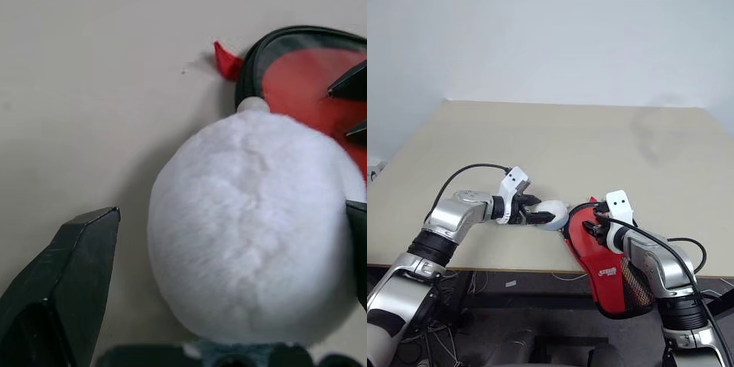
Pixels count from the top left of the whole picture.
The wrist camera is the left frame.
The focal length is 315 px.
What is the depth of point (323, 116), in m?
0.172
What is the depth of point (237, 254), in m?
0.077
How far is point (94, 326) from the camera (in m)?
0.075
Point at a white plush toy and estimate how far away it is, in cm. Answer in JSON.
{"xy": [252, 232], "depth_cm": 7.8}
